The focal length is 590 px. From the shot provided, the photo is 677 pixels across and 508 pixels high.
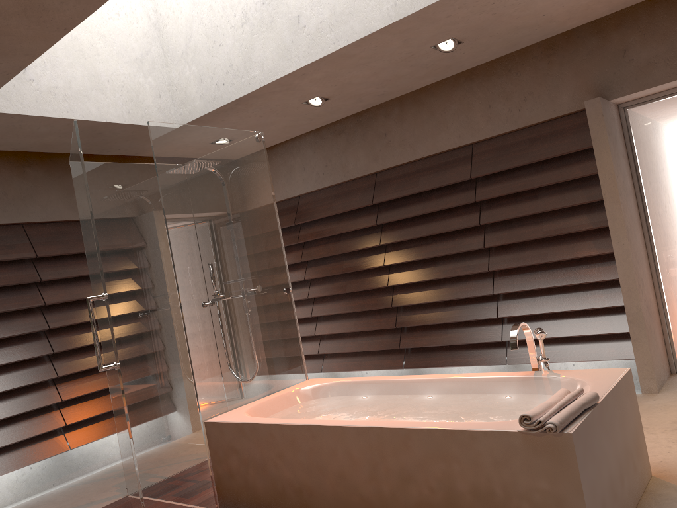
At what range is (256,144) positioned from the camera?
12.9 feet

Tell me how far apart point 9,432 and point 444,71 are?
4.15m

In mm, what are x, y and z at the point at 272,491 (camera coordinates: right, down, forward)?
(-330, 1194, 2945)

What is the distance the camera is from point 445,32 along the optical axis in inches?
142

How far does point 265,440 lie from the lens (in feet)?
9.65

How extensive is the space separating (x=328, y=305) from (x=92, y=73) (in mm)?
2952

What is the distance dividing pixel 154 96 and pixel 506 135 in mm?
2750

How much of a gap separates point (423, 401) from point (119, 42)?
333 cm

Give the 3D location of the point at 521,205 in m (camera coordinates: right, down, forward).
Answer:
(1.41, -0.37, 4.52)

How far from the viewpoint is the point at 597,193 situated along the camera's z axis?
415 centimetres

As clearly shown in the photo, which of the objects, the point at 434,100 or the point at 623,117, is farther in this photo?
the point at 434,100

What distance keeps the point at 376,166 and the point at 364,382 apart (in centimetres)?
239

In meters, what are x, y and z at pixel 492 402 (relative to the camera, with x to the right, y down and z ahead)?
(0.75, 0.72, 2.85)

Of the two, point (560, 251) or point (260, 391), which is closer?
point (260, 391)

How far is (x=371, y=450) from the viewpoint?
2533mm

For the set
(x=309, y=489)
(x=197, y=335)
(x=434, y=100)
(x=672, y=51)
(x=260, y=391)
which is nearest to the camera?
(x=309, y=489)

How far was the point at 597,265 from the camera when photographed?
4.23 m

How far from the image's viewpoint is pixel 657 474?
8.81 feet

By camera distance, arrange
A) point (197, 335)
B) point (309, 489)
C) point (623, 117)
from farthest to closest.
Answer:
1. point (623, 117)
2. point (197, 335)
3. point (309, 489)

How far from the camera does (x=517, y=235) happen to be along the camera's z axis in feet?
14.9

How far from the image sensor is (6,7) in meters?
2.41

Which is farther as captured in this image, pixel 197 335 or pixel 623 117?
pixel 623 117

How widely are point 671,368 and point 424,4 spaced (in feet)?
10.2
